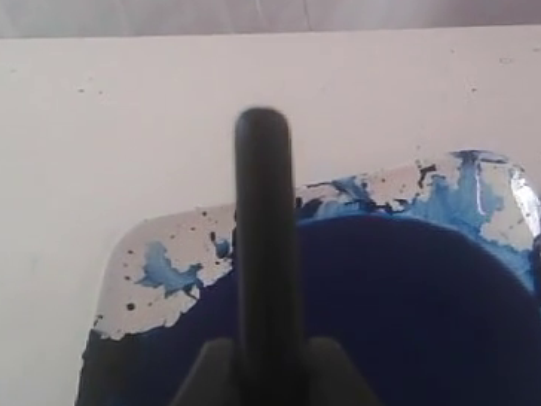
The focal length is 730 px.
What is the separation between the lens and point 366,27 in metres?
0.659

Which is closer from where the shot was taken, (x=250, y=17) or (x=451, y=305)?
(x=451, y=305)

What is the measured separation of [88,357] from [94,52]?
35.3 cm

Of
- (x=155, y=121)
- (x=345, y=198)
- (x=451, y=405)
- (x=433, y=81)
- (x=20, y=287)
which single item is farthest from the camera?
(x=155, y=121)

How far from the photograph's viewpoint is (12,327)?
1.380 feet

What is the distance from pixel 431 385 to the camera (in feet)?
1.056

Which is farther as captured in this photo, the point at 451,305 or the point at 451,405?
the point at 451,305

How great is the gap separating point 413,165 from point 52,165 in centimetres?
27.1

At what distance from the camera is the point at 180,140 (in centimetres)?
51.3

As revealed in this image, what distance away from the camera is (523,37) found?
49.6 cm

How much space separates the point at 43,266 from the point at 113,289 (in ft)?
0.272

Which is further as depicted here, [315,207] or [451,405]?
[315,207]

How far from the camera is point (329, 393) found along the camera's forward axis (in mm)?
97

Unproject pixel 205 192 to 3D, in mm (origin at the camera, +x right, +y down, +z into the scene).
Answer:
(-41, -7, 464)

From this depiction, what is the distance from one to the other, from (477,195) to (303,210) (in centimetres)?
9.4

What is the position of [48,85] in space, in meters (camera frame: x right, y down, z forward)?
(-0.188, -0.099, 0.618)

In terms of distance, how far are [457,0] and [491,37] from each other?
10.5 centimetres

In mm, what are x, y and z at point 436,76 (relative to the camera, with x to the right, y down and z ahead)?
(110, -84, 491)

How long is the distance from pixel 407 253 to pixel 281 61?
0.229 metres

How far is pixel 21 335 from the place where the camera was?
1.361ft

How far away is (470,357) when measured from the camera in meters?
0.326

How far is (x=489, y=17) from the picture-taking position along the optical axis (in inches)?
23.53

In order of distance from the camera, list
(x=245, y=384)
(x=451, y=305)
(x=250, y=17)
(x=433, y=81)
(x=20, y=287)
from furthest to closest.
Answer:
(x=250, y=17)
(x=433, y=81)
(x=20, y=287)
(x=451, y=305)
(x=245, y=384)
